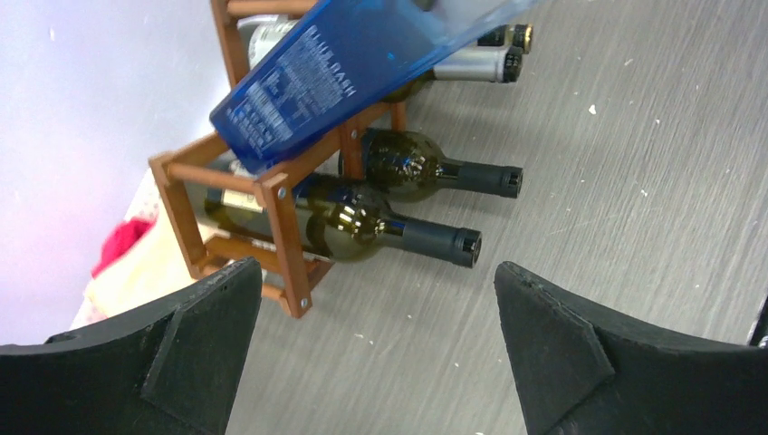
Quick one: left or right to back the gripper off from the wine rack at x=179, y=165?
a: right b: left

a

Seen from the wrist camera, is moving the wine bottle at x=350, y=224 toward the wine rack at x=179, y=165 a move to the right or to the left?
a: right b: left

b

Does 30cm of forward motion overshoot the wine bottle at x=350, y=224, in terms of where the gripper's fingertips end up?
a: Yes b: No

a

